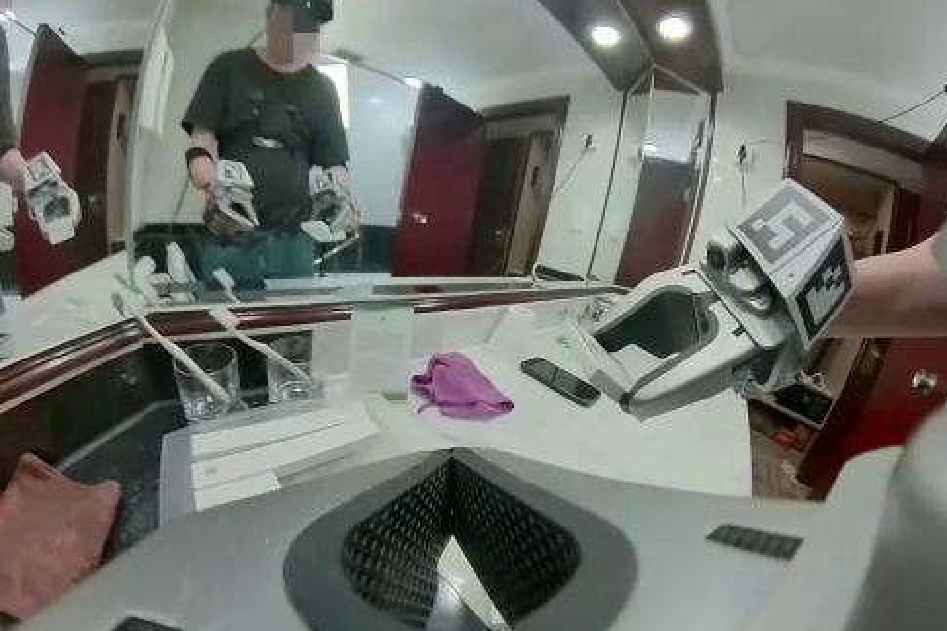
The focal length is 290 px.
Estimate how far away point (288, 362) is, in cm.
35.6
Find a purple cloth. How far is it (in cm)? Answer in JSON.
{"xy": [463, 385], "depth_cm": 45.9}
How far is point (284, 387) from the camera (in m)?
0.36
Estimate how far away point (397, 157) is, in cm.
231.0
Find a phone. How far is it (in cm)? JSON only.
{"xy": [563, 381], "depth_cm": 56.3}
